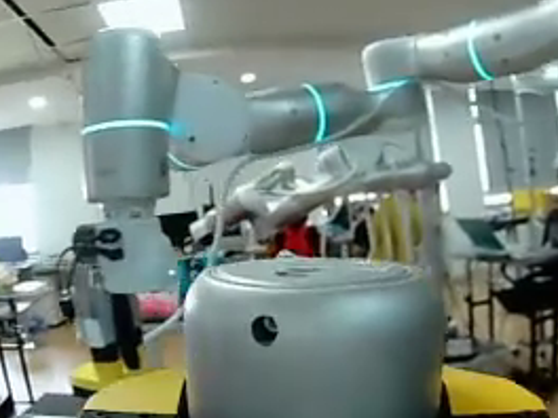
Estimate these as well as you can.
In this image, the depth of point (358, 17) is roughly 350.0cm.
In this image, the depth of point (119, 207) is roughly 44.0cm.
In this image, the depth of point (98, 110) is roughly 43.1cm.
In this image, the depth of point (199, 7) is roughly 311.0cm.
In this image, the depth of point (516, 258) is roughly 194.1cm.
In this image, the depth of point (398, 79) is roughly 70.6cm.
